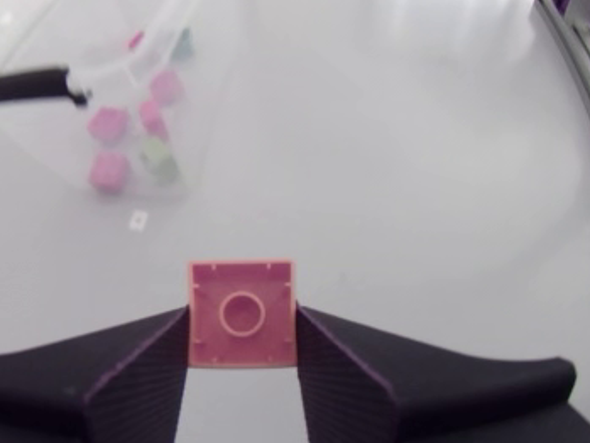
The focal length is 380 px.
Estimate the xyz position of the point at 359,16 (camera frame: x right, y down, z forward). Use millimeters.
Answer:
(94, -272, 458)

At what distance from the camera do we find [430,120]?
372mm

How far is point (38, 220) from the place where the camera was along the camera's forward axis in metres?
0.33

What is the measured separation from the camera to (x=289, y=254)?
1.020ft

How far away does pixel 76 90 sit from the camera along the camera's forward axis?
0.555 feet

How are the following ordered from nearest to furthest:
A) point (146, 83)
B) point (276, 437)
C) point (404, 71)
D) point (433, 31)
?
point (146, 83) < point (276, 437) < point (404, 71) < point (433, 31)

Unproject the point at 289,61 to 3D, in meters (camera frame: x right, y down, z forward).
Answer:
(-0.002, -0.183, 0.415)

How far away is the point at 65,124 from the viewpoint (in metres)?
0.23

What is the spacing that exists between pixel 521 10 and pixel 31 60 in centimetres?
68.9

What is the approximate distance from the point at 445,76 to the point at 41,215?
1.551 ft

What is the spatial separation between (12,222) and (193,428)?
0.28m

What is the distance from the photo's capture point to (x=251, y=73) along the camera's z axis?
0.41 metres

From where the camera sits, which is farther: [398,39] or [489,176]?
[398,39]

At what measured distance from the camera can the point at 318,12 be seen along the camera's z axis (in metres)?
0.46

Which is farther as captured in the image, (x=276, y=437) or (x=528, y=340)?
(x=528, y=340)

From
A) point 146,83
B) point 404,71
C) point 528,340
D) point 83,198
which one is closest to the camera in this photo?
point 146,83

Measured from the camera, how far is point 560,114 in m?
0.38

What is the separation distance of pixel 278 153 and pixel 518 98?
0.989 feet

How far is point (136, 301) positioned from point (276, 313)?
230 millimetres

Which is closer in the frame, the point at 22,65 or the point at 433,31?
the point at 22,65

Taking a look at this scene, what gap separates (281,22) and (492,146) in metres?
0.30

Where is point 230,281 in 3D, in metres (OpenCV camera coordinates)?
(-0.018, 0.017, 0.106)

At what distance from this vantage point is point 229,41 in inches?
17.23
